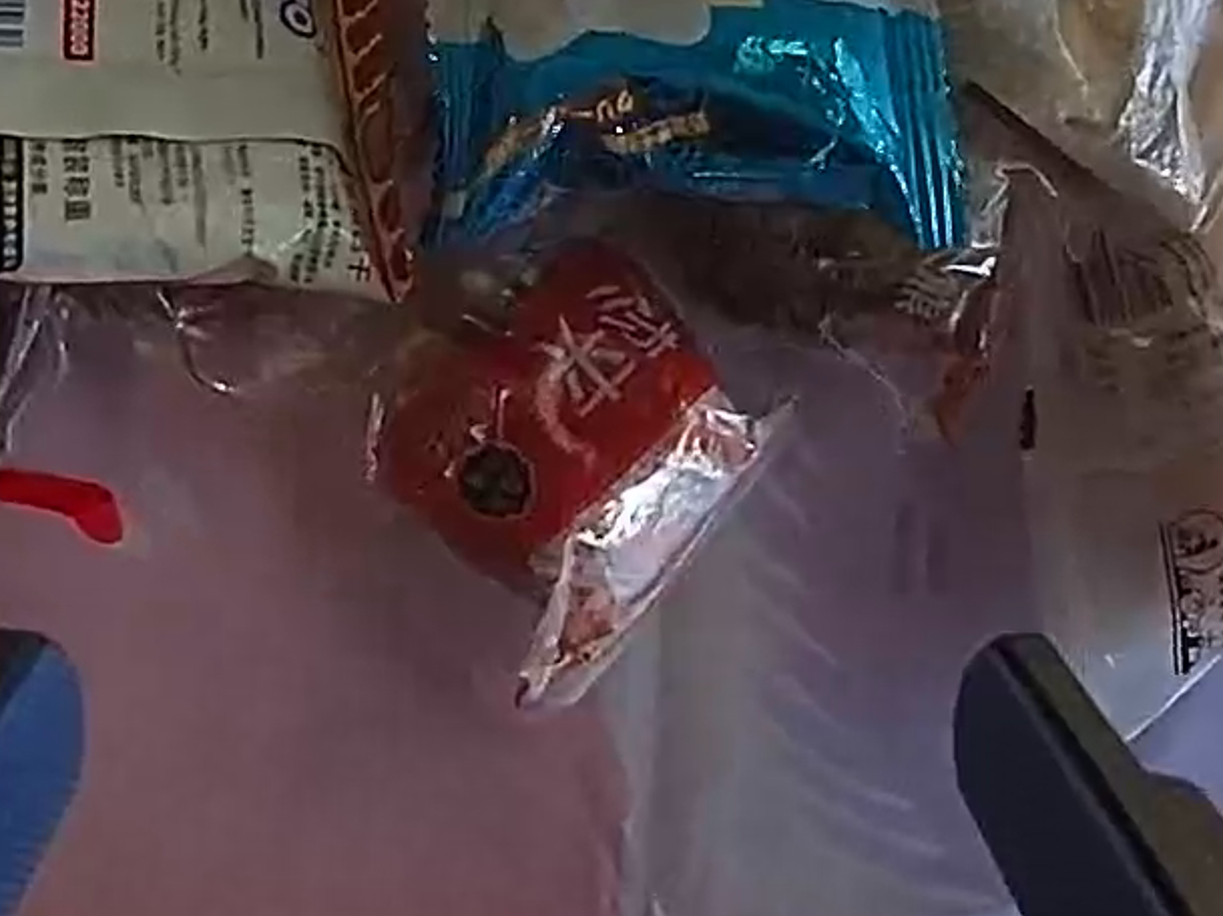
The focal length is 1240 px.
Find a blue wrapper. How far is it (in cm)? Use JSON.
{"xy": [717, 69], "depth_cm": 15.0}
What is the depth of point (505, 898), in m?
0.18
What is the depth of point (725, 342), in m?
0.19
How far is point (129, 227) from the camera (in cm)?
14.8
